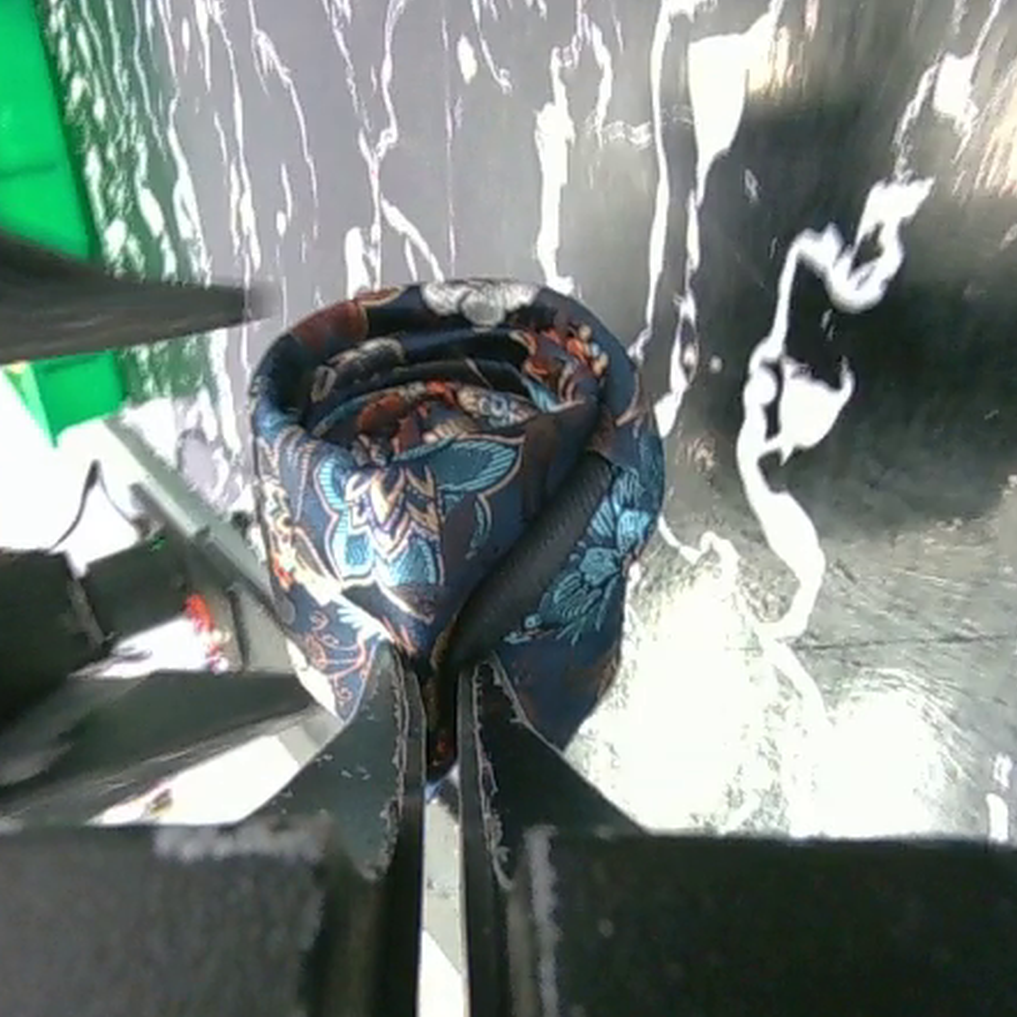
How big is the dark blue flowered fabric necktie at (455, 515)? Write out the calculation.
True span ≈ 6.2 cm
Opposite edges: (263, 526), (659, 505)
Span in the image = sqrt((659 - 263)^2 + (526 - 505)^2) = 397 px
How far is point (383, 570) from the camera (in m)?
0.121
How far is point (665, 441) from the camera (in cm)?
21.3
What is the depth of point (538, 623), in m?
0.133
